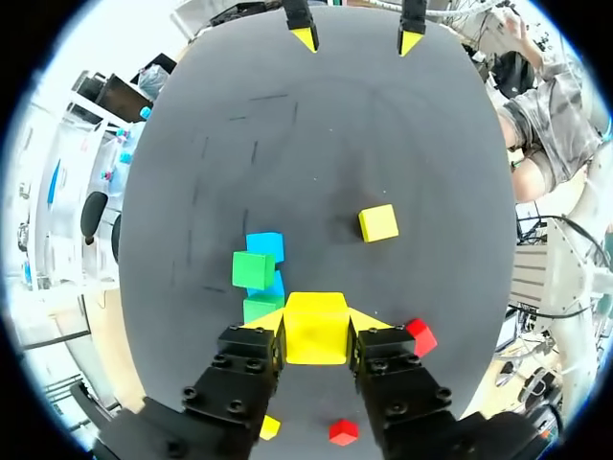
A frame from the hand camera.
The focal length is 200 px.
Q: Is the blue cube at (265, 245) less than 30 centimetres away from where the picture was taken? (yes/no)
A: yes
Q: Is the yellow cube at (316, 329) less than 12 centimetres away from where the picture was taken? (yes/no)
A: yes
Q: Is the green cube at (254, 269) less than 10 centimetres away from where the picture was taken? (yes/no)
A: no
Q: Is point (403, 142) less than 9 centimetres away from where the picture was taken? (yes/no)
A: no
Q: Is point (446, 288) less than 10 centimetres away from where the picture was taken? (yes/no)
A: no
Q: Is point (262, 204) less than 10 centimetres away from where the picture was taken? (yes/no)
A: no
